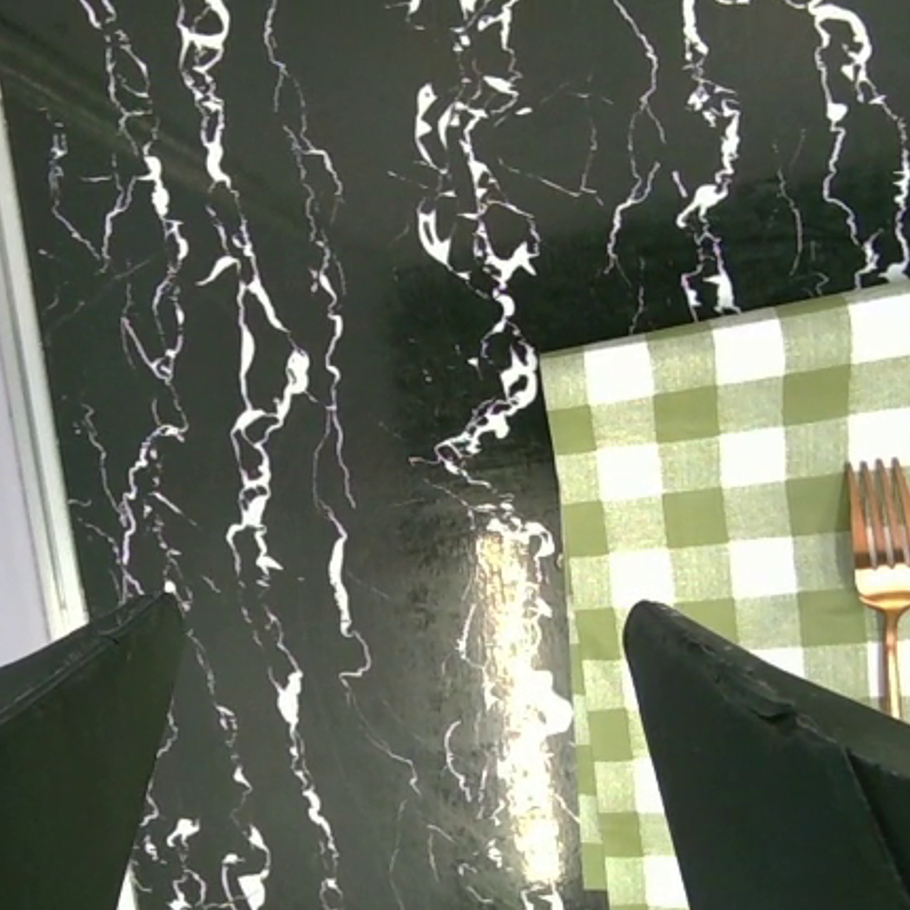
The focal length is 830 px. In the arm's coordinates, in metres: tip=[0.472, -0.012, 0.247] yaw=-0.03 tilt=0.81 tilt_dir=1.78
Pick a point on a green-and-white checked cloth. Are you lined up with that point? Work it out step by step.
Green-and-white checked cloth: pixel (703, 439)
Where the gripper would land if lowered straight down: (534, 511)
Offset right in the image: about 0.071 m
Offset up in the image: about 0.033 m
Image right, in the arm's axes = (cos(yaw), sin(yaw)) = (cos(-0.03), sin(-0.03)) = (1.000, -0.030)
Image up, in the arm's axes = (-sin(yaw), cos(yaw)) = (0.030, 1.000)
Move = offset right * image right + offset up * image up = 0.071 * (1.000, -0.030) + 0.033 * (0.030, 1.000) = (0.072, 0.031) m
Target = tip + move = (0.472, -0.012) + (0.072, 0.031) = (0.544, 0.019) m
Length of the move = sqrt(0.072^2 + 0.031^2) = 0.078 m
Lined up (within 0.02 m)? 0.078 >= 0.02, so no
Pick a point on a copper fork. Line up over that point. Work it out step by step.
Copper fork: pixel (892, 570)
Where the gripper would land if lowered straight down: (534, 511)
Offset right in the image: about 0.144 m
Offset up in the image: about -0.018 m
Image right, in the arm's axes = (cos(yaw), sin(yaw)) = (cos(-0.03), sin(-0.03)) = (1.000, -0.030)
Image up, in the arm's axes = (-sin(yaw), cos(yaw)) = (0.030, 1.000)
Move = offset right * image right + offset up * image up = 0.144 * (1.000, -0.030) + (-0.018) * (0.030, 1.000) = (0.143, -0.022) m
Target = tip + move = (0.472, -0.012) + (0.143, -0.022) = (0.615, -0.034) m
Length of the move = sqrt(0.143^2 + (-0.022)^2) = 0.145 m
Lined up already (within 0.02 m)? 0.145 >= 0.02, so no
